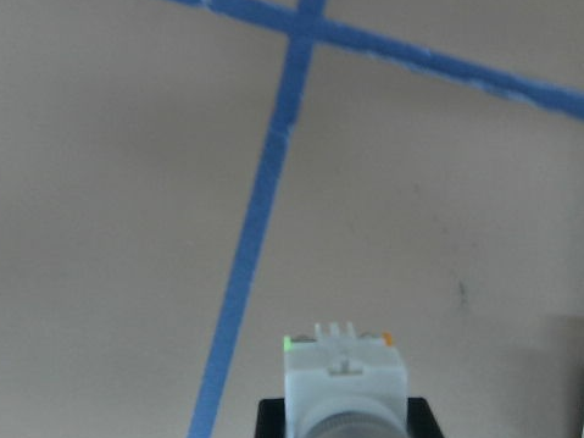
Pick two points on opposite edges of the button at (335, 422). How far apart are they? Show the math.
Real size ≈ 3.0 cm
Endpoints: (285, 422), (406, 422)
Size in pixels = 406 − 285 = 121 px
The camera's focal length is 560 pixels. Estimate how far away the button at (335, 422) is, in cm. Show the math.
Distance = focal length × real size / size in pixels = 560 × 3.0 / 121 = 13.9 cm
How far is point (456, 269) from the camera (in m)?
0.234
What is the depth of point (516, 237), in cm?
23.3
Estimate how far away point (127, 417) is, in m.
0.240
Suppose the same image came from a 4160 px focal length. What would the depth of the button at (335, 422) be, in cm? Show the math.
Distance = focal length × real size / size in pixels = 4160 × 3.0 / 121 = 103.1 cm
